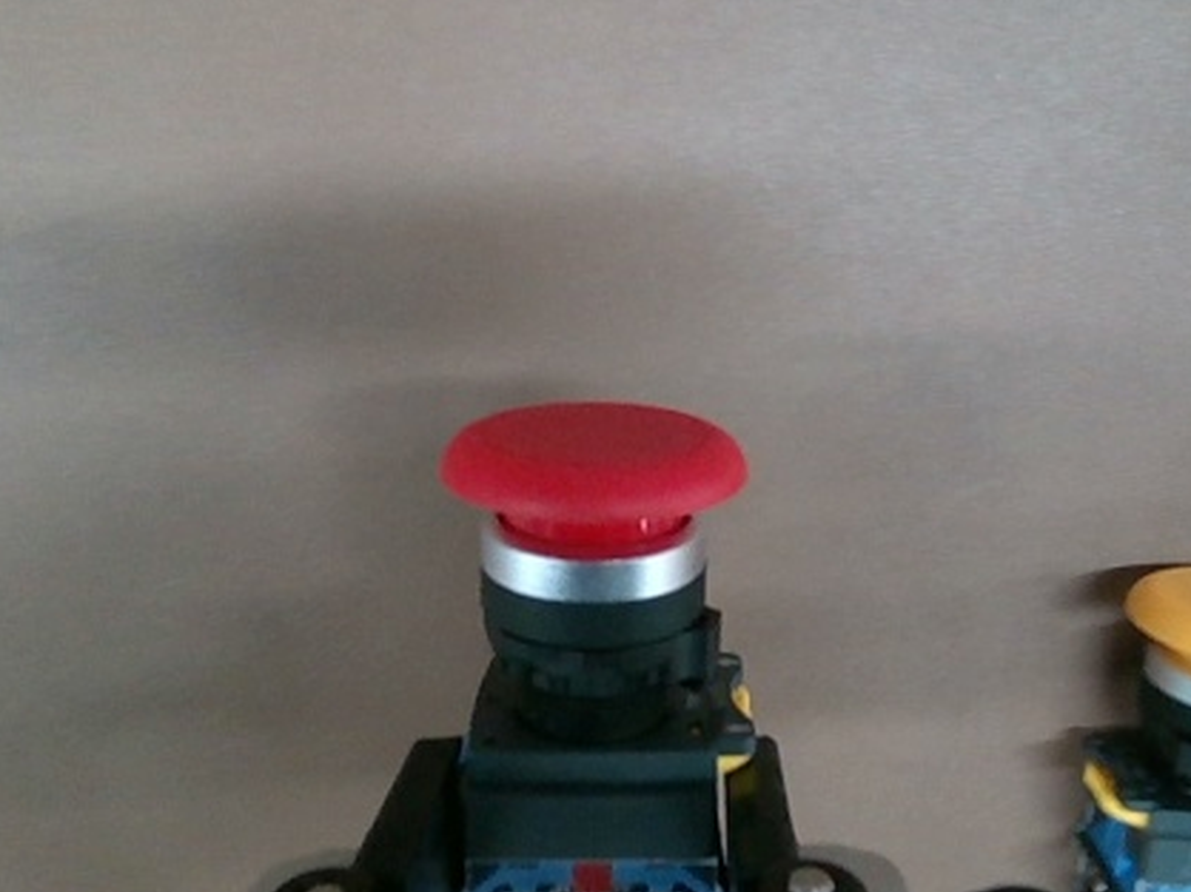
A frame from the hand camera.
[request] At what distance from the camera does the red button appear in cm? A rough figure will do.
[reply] 14
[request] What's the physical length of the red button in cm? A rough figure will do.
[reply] 4
